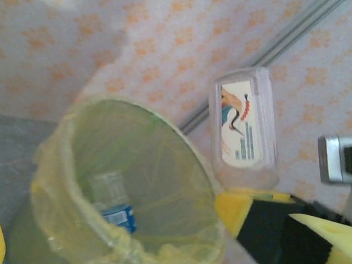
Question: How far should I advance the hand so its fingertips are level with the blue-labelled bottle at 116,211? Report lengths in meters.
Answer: 0.31

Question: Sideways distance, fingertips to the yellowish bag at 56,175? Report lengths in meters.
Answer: 0.09 to the left

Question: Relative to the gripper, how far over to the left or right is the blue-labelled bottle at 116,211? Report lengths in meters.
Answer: 0.04 to the left

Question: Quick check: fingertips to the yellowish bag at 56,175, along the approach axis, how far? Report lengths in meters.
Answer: 0.16

